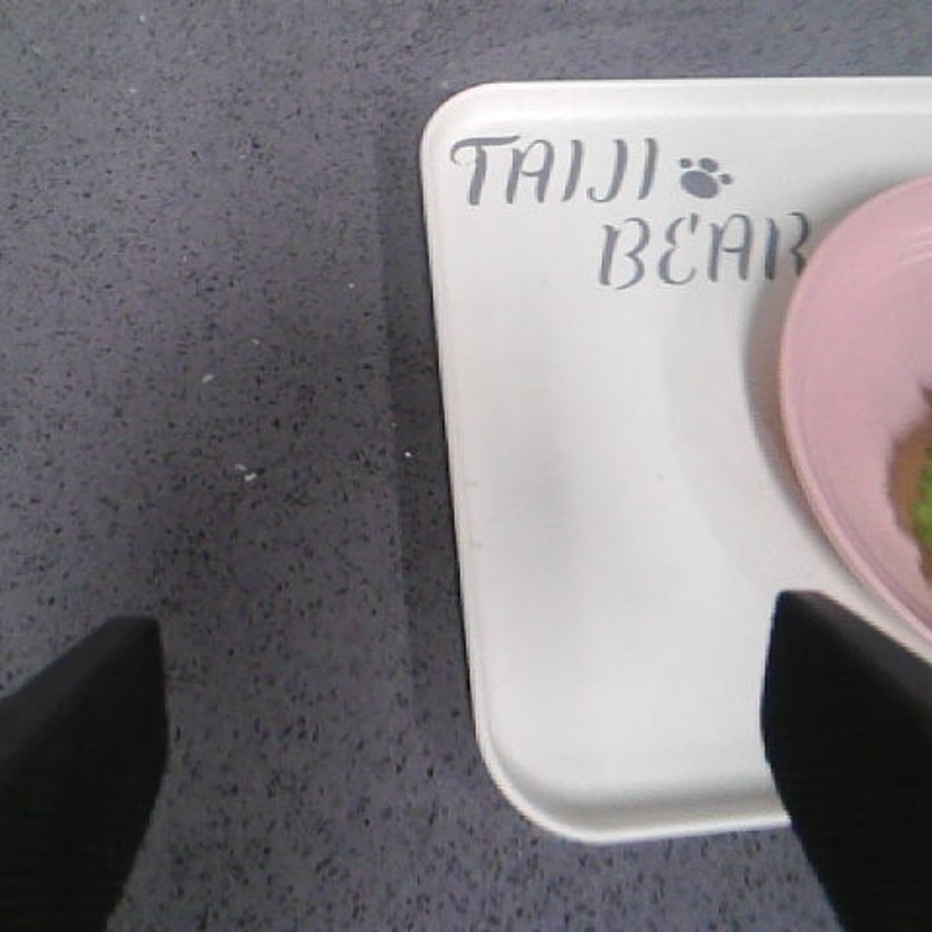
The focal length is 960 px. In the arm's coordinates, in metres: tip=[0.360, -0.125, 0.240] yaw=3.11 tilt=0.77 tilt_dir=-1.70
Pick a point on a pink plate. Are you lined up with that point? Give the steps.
Pink plate: at (919, 290)
Going straight down, the gripper lands at: (393, 746)
Error right in the image: about 0.183 m
Error up in the image: about 0.156 m
Image right, in the arm's axes = (cos(yaw), sin(yaw)) = (cos(3.11), sin(3.11)) = (-1.000, 0.032)
Image up, in the arm's axes = (-sin(yaw), cos(yaw)) = (-0.032, -1.000)
Move = error right * image right + error up * image up = 0.183 * (-1.000, 0.032) + 0.156 * (-0.032, -1.000) = (-0.188, -0.150) m
Target = tip + move = (0.360, -0.125) + (-0.188, -0.150) = (0.172, -0.275) m
Length of the move = sqrt((-0.188)^2 + (-0.150)^2) = 0.241 m
Lined up (within 0.02 m)? 0.241 >= 0.02, so no
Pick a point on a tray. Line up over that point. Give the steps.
Tray: at (626, 228)
Going straight down, the gripper lands at: (393, 746)
Error right in the image: about 0.081 m
Error up in the image: about 0.182 m
Image right, in the arm's axes = (cos(yaw), sin(yaw)) = (cos(3.11), sin(3.11)) = (-1.000, 0.032)
Image up, in the arm's axes = (-sin(yaw), cos(yaw)) = (-0.032, -1.000)
Move = error right * image right + error up * image up = 0.081 * (-1.000, 0.032) + 0.182 * (-0.032, -1.000) = (-0.087, -0.179) m
Target = tip + move = (0.360, -0.125) + (-0.087, -0.179) = (0.273, -0.304) m
Length of the move = sqrt((-0.087)^2 + (-0.179)^2) = 0.199 m
Lined up before the move (within 0.02 m)? 0.199 >= 0.02, so no
